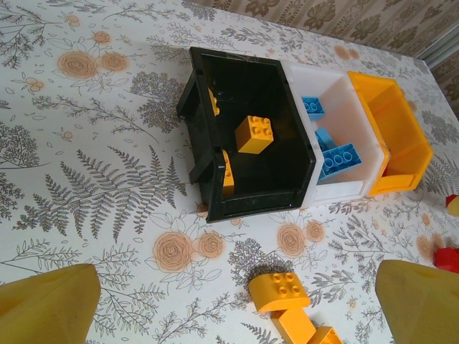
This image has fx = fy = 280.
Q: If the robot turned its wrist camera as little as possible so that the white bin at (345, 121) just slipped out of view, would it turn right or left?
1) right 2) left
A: 2)
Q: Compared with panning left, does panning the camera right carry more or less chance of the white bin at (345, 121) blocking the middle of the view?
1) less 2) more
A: 2)
